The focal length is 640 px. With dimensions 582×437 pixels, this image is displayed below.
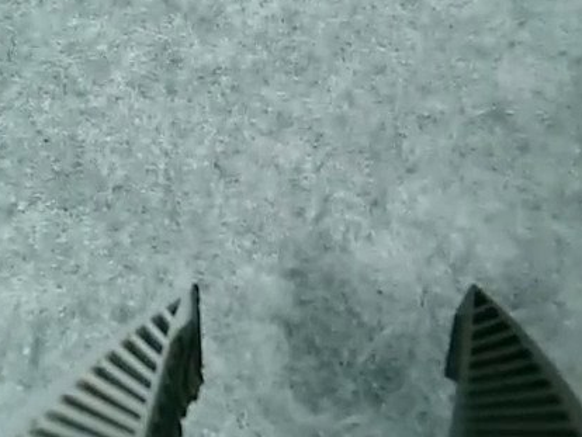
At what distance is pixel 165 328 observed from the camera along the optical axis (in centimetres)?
10.9

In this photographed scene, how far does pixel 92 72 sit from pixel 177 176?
3.6 centimetres

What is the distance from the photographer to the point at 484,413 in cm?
9.2

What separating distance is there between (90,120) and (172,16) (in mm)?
35

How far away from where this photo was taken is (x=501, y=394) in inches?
3.78

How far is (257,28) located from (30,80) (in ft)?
0.20

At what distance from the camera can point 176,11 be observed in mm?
169

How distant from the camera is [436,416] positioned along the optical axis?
0.16m

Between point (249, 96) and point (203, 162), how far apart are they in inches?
0.85

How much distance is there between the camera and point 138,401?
9.4 centimetres

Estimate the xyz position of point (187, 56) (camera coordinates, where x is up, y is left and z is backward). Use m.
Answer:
(0.043, 0.027, -0.168)

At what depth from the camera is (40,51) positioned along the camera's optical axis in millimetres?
166

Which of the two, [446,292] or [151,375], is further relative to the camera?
[446,292]

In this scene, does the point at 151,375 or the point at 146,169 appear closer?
the point at 151,375

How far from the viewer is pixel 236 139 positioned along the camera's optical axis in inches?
6.51

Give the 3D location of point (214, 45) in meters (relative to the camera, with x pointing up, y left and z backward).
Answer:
(0.046, 0.020, -0.168)

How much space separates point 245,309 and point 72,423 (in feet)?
0.24

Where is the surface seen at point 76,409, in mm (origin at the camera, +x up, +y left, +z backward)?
(-27, 31, -90)

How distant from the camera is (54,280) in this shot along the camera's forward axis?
159mm

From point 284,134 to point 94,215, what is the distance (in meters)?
0.05
